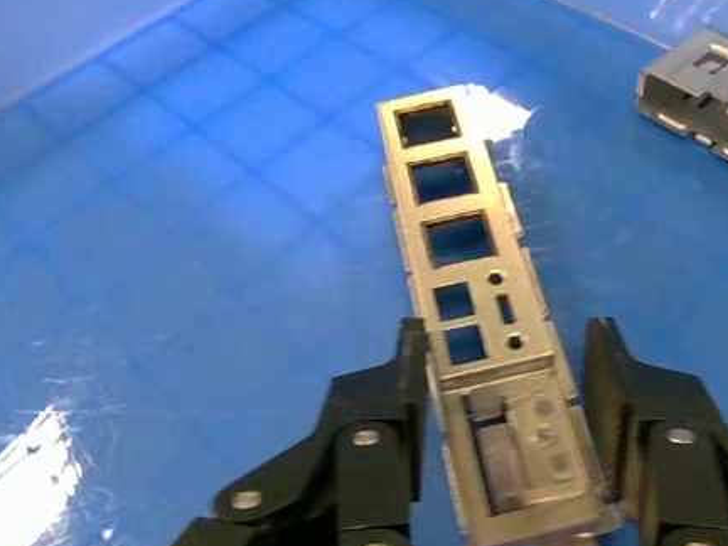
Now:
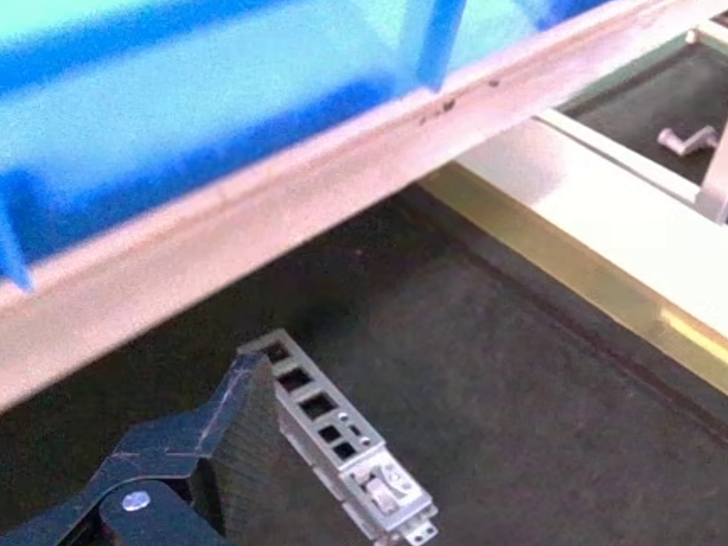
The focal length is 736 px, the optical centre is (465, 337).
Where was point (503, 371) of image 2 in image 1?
out of view
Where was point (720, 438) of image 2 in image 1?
out of view
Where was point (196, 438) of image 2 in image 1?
on the gripper
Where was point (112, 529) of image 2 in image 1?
on the gripper
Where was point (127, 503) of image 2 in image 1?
on the gripper
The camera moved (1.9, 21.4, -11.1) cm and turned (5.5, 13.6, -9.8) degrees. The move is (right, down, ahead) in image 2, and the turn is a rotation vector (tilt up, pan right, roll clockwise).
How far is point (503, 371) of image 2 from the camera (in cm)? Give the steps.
In image 1: out of view, so can't triangulate
Depth ≈ 41.3 cm
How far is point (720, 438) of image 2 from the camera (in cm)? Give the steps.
In image 1: out of view, so can't triangulate
Depth ≈ 40.9 cm
